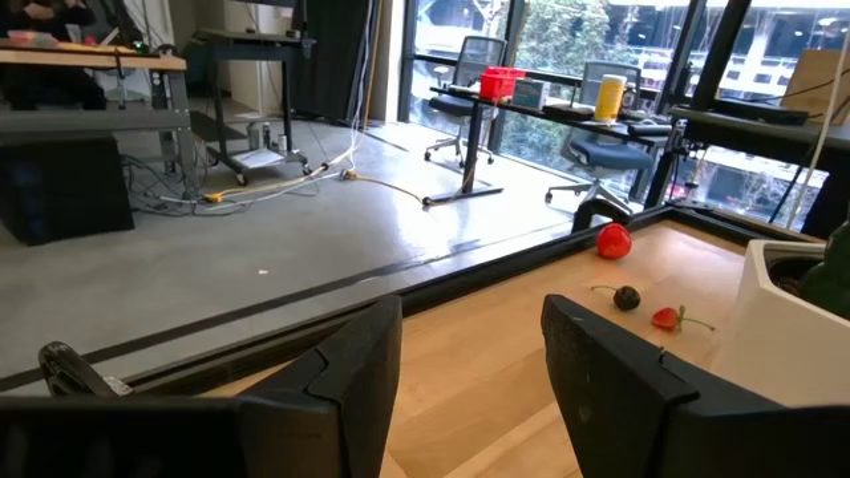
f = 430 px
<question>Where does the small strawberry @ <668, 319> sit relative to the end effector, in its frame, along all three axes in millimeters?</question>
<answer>About 230 mm right, 163 mm down and 282 mm forward.</answer>
